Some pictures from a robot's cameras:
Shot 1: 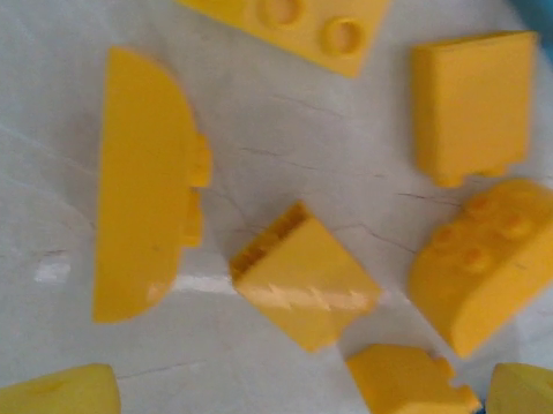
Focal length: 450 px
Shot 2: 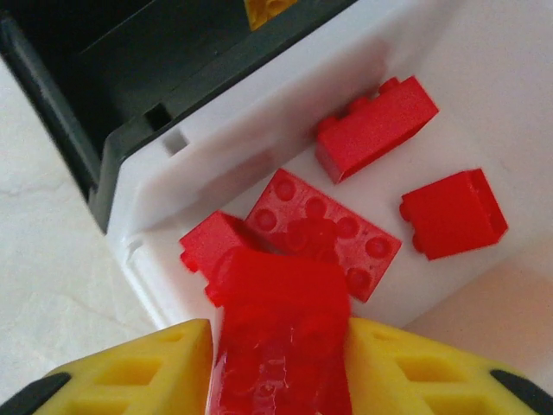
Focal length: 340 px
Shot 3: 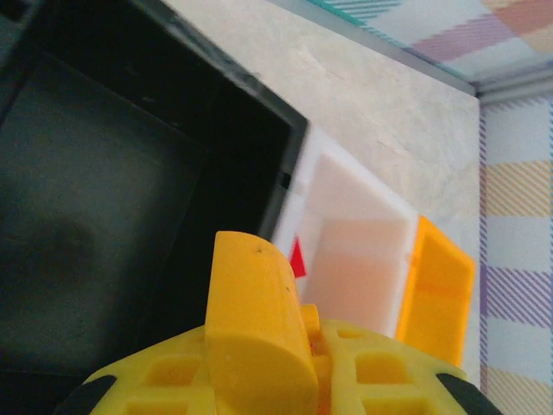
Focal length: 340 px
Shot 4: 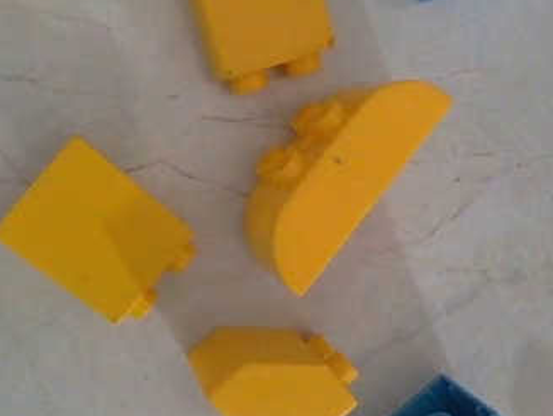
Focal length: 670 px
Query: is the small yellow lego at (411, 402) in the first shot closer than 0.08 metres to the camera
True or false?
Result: false
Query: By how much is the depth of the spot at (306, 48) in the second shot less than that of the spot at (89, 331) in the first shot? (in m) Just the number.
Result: 0.045
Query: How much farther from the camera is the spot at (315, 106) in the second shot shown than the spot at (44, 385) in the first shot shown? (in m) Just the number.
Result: 0.049
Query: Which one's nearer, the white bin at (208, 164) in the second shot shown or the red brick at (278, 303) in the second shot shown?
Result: red brick
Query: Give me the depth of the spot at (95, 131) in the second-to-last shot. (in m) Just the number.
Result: 0.175
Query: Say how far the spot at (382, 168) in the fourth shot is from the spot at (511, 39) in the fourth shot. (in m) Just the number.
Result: 0.075
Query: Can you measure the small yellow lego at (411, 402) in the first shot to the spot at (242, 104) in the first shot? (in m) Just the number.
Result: 0.107
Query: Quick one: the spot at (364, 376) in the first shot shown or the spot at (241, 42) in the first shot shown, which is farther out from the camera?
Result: spot at (364, 376) in the first shot shown
